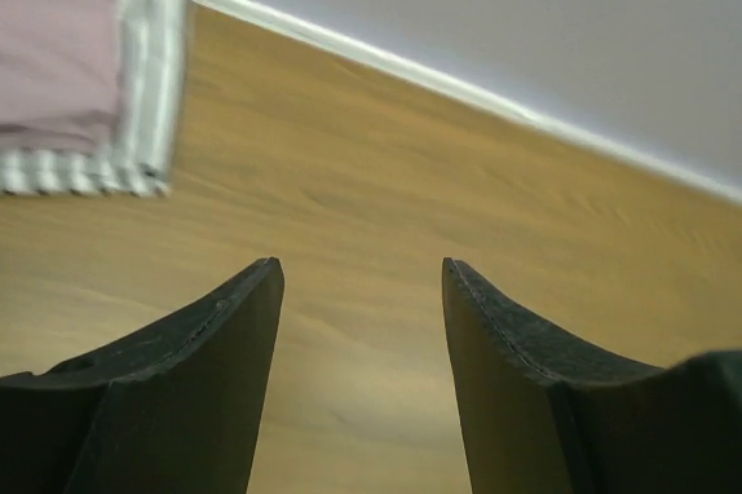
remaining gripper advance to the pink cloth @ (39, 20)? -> 0.255m.
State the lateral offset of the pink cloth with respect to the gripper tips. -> 0.240m left.
